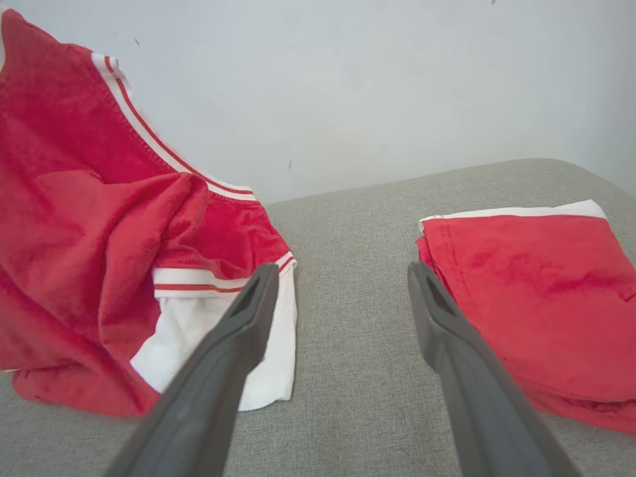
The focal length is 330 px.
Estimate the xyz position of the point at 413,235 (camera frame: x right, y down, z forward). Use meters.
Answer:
(0.097, -0.003, 0.323)

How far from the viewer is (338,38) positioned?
508mm

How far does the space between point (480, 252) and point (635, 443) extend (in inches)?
5.25

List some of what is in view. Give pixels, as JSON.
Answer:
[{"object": "garment", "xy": [62, 218]}]

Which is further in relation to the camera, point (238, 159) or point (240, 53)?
point (238, 159)

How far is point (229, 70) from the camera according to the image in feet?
1.774

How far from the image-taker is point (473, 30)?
0.489 m

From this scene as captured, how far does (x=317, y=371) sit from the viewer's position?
0.741ft

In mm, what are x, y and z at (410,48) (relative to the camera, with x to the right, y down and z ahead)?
(149, -308, 509)

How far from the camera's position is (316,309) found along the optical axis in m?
0.268

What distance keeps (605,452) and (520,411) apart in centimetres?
16.8

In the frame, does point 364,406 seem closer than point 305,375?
Yes

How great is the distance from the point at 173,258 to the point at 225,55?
44.7 cm

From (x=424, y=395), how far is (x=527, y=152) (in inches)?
23.01

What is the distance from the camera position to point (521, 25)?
1.577ft

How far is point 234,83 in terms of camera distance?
1.809 feet

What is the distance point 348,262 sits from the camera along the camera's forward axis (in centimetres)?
30.9

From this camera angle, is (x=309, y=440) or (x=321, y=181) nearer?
(x=309, y=440)
